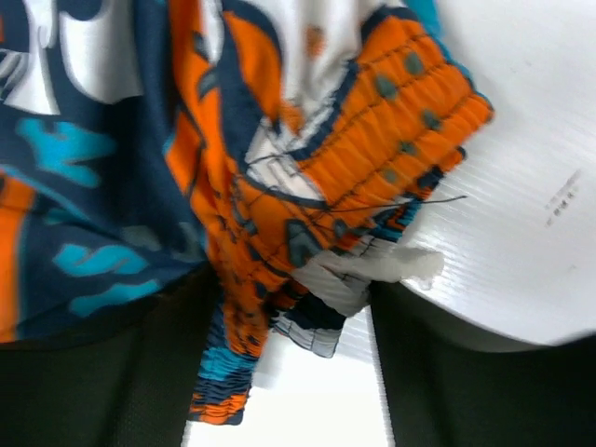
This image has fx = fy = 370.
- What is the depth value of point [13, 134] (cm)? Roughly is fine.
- 12 cm
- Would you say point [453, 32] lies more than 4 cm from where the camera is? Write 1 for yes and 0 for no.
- 1
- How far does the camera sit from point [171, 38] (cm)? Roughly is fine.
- 11 cm
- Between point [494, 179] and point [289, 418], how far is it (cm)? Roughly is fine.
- 18 cm
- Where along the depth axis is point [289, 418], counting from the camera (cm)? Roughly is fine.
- 21 cm
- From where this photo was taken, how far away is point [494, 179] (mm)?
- 125 mm
